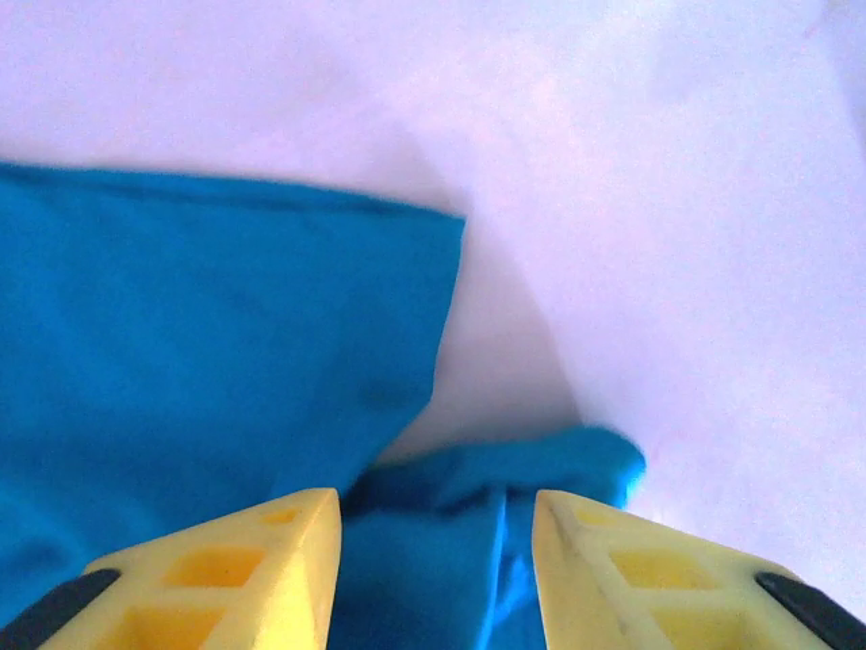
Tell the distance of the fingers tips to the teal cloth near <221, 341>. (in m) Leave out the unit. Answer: 0.097
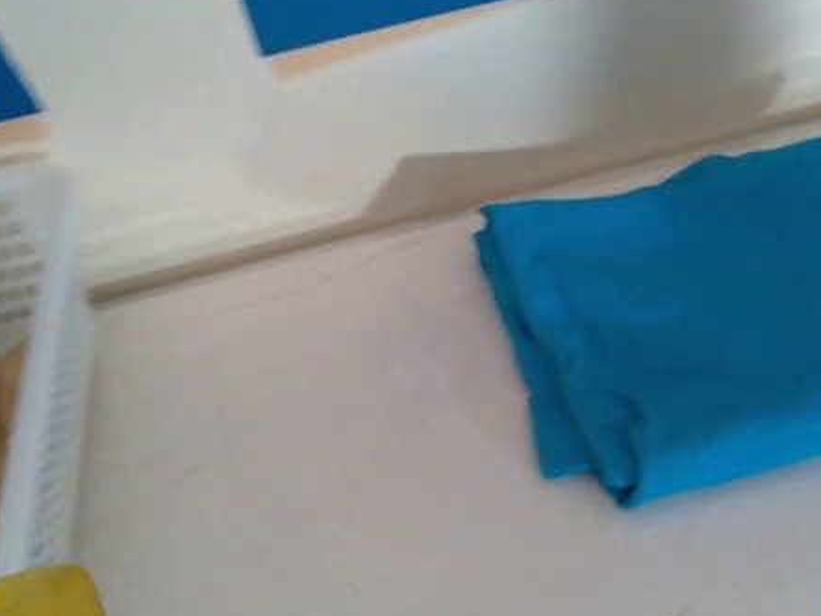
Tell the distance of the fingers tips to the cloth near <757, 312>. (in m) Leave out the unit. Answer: 0.352
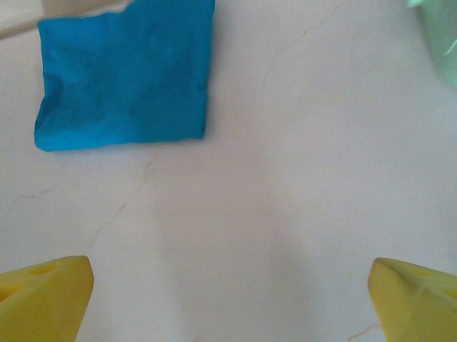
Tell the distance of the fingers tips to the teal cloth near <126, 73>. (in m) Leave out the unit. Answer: 0.330
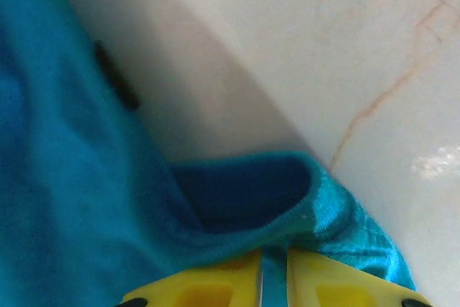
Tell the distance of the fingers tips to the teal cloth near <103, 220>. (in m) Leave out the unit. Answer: 0.053
